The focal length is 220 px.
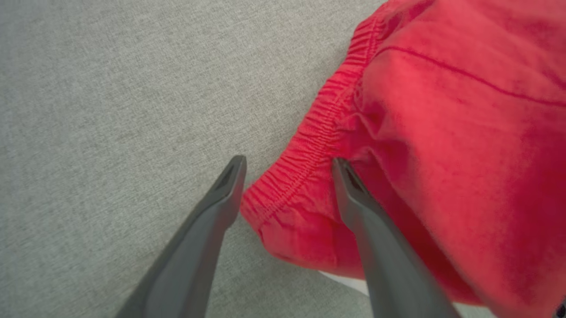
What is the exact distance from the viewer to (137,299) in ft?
0.163

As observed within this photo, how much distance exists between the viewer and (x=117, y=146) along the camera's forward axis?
0.125 meters

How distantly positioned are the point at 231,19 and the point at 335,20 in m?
0.077

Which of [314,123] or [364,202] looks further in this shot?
[314,123]

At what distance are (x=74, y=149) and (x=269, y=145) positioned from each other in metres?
0.115

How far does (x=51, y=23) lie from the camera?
14.4 cm

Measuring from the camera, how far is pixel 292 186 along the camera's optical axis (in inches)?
4.54

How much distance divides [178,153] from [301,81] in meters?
0.091

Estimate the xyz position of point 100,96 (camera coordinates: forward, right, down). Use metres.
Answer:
(0.131, -0.114, -0.034)

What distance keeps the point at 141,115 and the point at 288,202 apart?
0.339 ft

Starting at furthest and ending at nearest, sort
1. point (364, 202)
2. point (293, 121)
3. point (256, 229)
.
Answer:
1. point (293, 121)
2. point (256, 229)
3. point (364, 202)

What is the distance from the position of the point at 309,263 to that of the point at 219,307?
0.186 feet

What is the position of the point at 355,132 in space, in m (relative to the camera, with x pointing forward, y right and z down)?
(0.112, 0.037, -0.010)

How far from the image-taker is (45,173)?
0.118 m

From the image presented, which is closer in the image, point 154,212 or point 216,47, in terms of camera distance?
point 154,212

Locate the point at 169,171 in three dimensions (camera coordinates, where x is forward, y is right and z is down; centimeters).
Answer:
(12.5, -6.6, 1.2)

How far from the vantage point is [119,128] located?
0.127 meters

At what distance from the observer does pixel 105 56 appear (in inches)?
5.45

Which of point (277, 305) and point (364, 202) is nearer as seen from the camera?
point (364, 202)

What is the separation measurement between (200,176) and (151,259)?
0.051m

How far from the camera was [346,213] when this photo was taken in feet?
0.282

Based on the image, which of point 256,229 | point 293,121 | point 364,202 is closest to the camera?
point 364,202

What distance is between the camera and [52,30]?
5.59 inches
